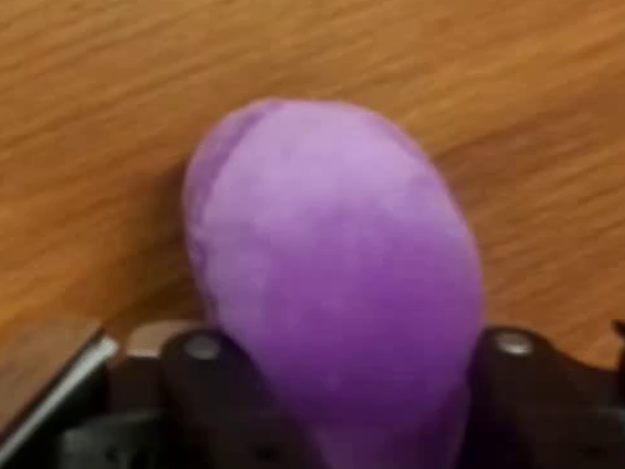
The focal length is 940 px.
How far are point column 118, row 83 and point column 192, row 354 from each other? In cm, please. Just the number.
5.9
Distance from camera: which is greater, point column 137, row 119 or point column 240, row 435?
point column 137, row 119
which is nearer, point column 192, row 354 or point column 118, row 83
point column 192, row 354
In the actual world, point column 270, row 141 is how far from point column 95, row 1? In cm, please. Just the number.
4.4
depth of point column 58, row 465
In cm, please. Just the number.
11.6
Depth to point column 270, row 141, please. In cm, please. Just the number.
14.4
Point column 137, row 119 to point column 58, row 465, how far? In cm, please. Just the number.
7.0
